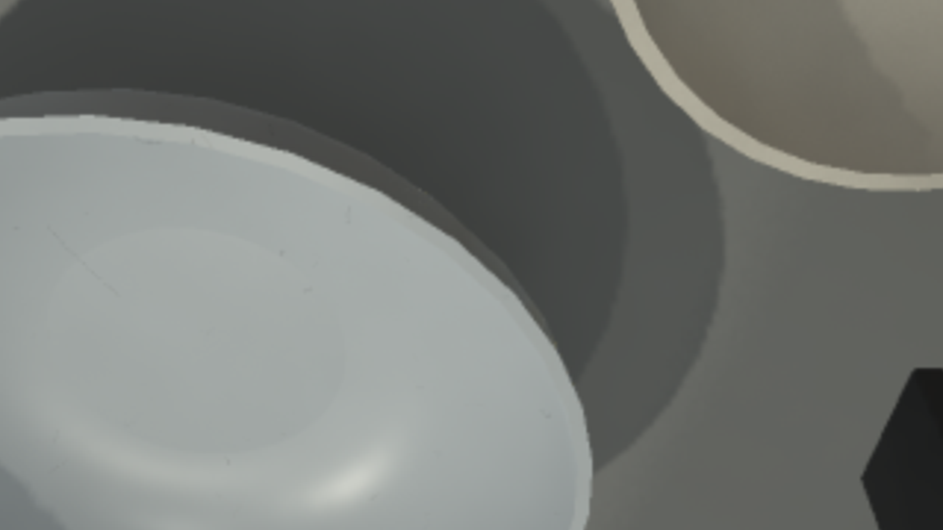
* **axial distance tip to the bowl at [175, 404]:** 0.109 metres
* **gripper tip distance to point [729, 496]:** 0.207 metres
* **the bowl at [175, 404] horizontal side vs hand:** left
